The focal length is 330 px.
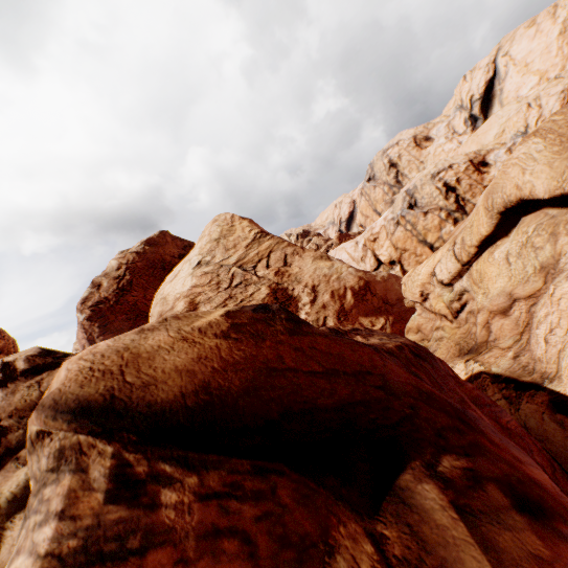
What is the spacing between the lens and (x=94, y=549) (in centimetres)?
328

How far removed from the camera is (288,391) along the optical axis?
5.04m

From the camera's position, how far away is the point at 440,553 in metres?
3.64

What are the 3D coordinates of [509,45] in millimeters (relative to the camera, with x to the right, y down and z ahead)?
(46431, -48780, 69467)

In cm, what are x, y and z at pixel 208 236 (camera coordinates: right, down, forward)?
(-947, -584, 4269)

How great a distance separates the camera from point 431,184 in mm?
48743

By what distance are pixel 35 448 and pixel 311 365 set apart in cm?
403

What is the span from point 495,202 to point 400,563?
663 inches

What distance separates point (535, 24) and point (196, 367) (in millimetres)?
91681

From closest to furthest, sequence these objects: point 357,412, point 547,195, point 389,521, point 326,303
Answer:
1. point 389,521
2. point 357,412
3. point 547,195
4. point 326,303

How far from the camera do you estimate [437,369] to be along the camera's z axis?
9.81 meters

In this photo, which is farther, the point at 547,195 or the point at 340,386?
the point at 547,195

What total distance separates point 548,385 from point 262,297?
2373 cm

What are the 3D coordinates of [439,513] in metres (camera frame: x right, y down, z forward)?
(1.91, 2.81, 3.96)

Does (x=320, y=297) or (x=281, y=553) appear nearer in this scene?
(x=281, y=553)

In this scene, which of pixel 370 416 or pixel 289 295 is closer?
pixel 370 416

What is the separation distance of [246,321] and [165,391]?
5.84 ft

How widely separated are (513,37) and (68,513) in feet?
319

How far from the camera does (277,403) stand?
16.0 feet

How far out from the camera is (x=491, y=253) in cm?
1711

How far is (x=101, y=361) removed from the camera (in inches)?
204

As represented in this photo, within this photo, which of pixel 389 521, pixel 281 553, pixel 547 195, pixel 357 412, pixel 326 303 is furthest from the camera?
pixel 326 303

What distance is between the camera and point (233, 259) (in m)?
37.9
